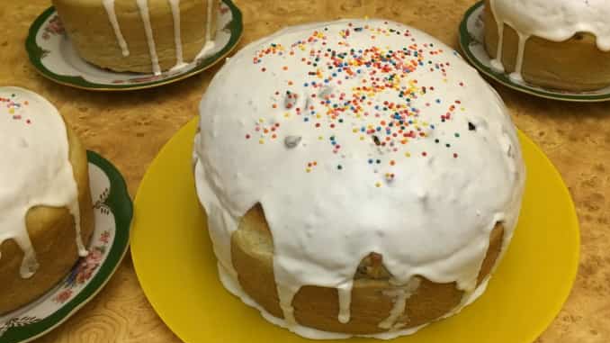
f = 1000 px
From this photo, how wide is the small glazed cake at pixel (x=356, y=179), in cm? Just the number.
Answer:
18.5
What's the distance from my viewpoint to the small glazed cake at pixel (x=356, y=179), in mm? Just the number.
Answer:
527
